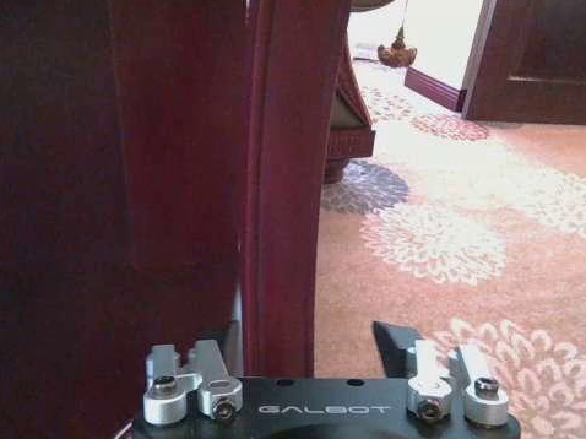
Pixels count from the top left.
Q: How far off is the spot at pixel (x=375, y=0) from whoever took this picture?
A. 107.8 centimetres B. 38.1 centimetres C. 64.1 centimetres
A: A
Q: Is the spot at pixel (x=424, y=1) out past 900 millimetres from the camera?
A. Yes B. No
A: A
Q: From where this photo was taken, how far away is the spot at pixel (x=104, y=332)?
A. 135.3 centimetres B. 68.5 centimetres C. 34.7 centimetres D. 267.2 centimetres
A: B
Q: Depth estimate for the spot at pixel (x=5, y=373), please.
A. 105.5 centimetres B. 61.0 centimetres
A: B
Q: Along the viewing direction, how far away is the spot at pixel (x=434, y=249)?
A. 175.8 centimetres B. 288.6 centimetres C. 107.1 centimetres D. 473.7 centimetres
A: C
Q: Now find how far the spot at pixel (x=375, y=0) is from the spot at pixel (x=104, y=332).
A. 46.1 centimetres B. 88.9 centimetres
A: B
